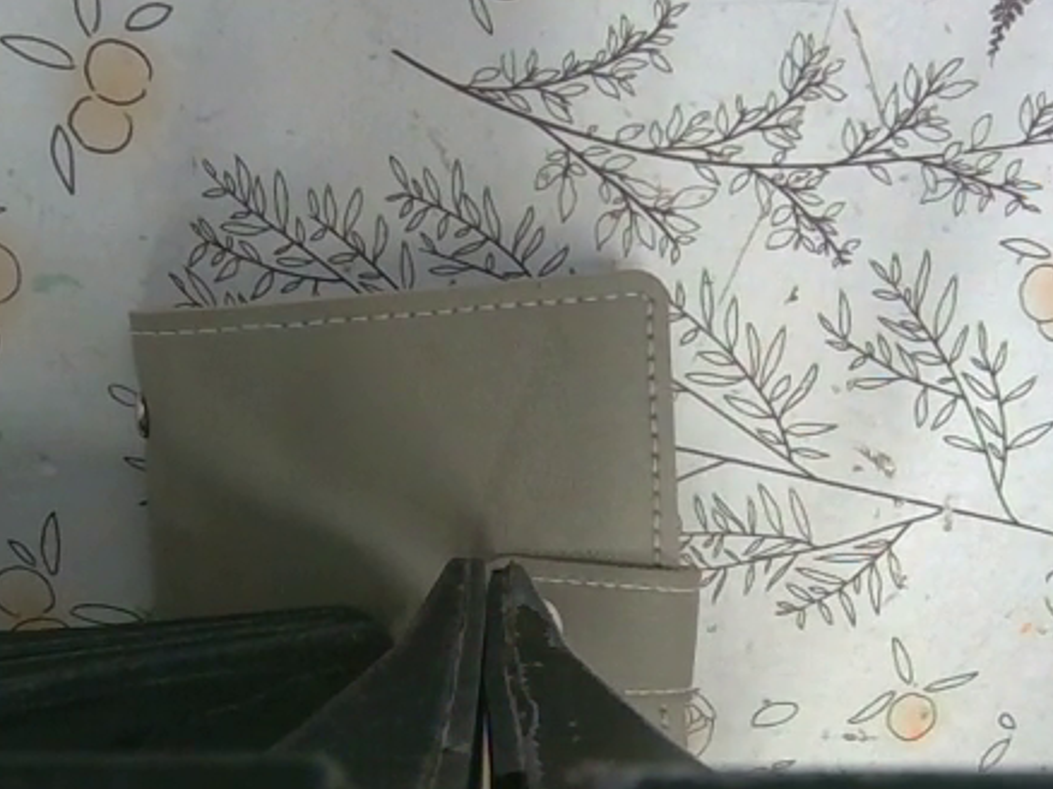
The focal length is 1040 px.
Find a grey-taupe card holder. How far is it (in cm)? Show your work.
Pixel: (395, 431)
Edges: (155, 547), (675, 502)
Apparent size = sqrt((675 - 155)^2 + (547 - 502)^2) = 522 px
Physical size: about 8.1 cm
Depth = focal length * physical size / apparent size = 1040 * 8.1 / 522 = 16.1 cm
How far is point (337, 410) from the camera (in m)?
0.152
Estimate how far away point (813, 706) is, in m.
0.184
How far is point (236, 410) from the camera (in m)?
0.153
